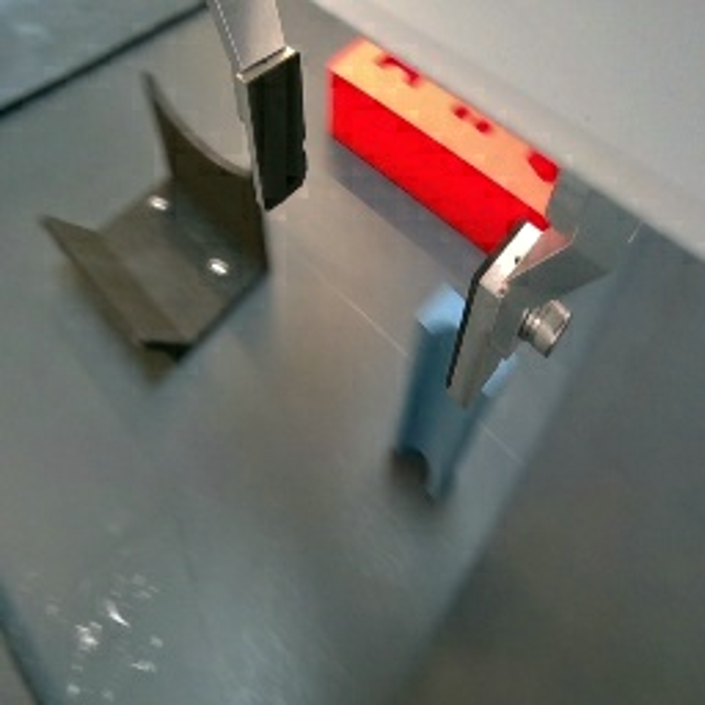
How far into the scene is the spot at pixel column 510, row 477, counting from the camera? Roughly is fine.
27 cm
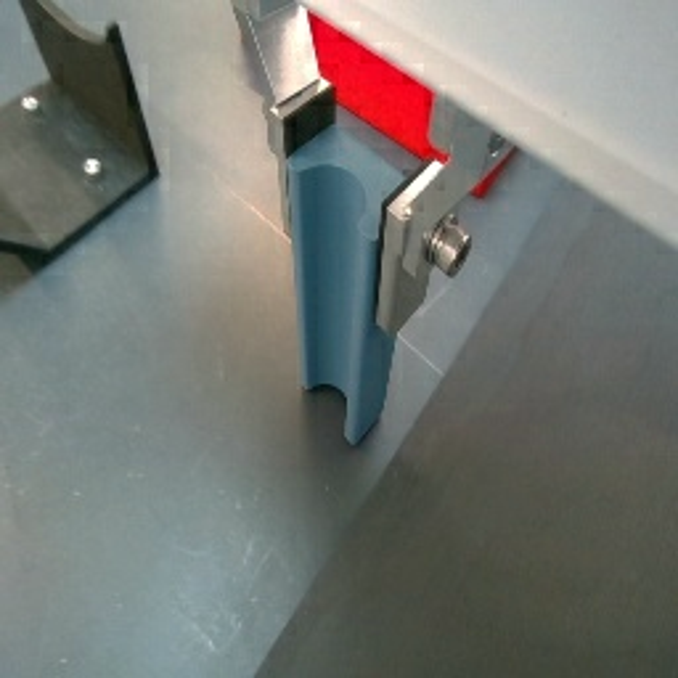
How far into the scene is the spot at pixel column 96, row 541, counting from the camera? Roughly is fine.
18 cm
